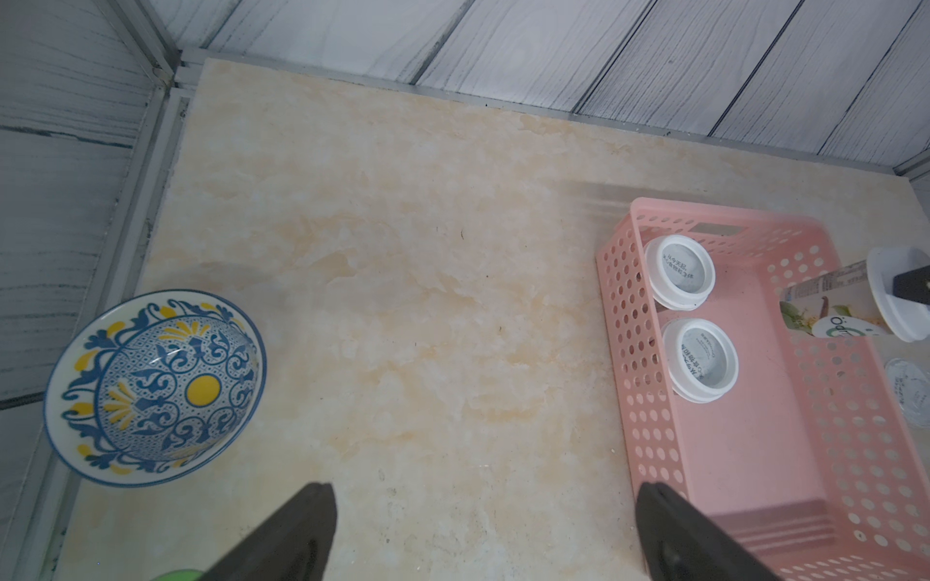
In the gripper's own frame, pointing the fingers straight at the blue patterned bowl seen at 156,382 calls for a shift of 24.2 centimeters to the left and 7.2 centimeters down.
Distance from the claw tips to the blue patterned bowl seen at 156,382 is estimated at 28.6 centimeters.
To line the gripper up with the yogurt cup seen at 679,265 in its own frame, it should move 19.9 centimeters to the right and 2.3 centimeters down.
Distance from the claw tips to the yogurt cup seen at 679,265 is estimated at 31.0 centimeters.
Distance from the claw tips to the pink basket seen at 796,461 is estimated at 44.6 centimeters.
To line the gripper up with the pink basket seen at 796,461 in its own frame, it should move 34.8 centimeters to the right and 21.2 centimeters down.
